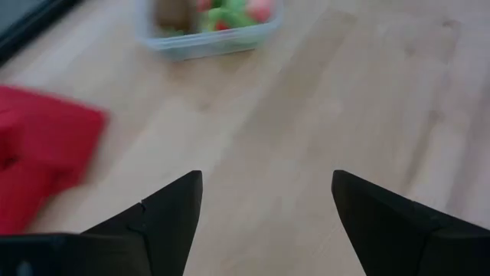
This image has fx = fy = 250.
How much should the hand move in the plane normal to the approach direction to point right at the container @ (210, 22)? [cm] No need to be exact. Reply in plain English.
The alignment correction needed for the container @ (210, 22) in gripper coordinates is 5 cm to the left and 9 cm up.
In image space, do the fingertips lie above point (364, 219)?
Yes.
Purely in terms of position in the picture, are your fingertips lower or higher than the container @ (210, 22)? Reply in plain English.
The fingertips are lower in the picture.
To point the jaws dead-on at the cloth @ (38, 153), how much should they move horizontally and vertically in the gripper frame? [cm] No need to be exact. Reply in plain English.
The alignment correction needed for the cloth @ (38, 153) in the gripper's own frame is 21 cm to the left and 4 cm down.
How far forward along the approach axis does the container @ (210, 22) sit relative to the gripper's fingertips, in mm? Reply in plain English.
Measured along the approach axis, the fingertips are short of the container @ (210, 22) by 231 mm.
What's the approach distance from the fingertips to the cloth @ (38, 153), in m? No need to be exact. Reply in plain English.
Counting only the direction the gripper points, the cloth @ (38, 153) is ahead of the jaw tips by 0.12 m.
